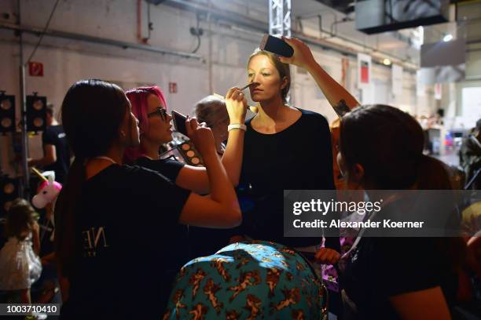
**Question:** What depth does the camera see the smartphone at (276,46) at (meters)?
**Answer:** 2.174 m

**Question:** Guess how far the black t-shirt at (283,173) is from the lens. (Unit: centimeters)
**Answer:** 215.4 cm

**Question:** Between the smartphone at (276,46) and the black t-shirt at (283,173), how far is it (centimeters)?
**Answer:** 46.7 cm

